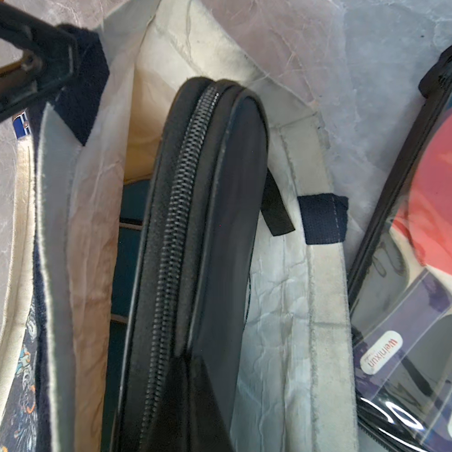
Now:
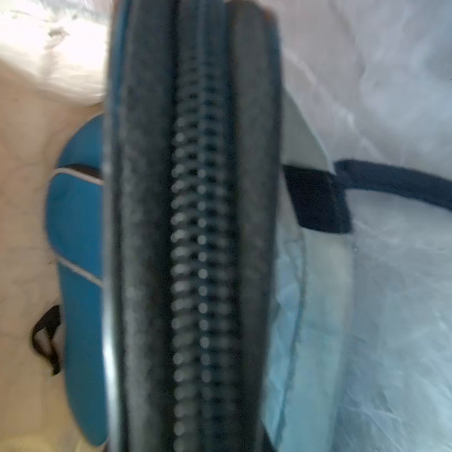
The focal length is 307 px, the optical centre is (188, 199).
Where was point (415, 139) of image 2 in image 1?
[359, 199]
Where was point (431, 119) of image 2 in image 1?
[368, 188]
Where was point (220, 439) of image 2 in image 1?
on the gripper
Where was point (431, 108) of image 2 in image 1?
[369, 181]
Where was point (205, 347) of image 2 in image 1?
moved
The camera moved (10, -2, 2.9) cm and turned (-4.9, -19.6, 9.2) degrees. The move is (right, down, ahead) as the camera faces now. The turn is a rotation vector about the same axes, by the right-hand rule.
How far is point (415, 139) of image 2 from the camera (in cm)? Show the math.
In image 1: (359, 199)
Lens distortion: small
Corrected for the turn = (359, 199) rotated by (4.9, 19.6, -9.2) degrees = (534, 121)
Shift in x = 534 − 415 = 119 px
Pixels from centre = 534 − 188 = 346 px
Depth = (focal length × move right − pixels from centre × move ahead) ÷ shift = (307 × 10 − 346 × 2.9) ÷ 119 = (3070 − 1003.4) ÷ 119 = 2066.6 ÷ 119 = 17.4 cm
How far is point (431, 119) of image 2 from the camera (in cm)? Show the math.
In image 1: (368, 188)
Lens distortion: small, but non-square pixels can throw off triangulation
Estimated depth ≈ 17.1 cm
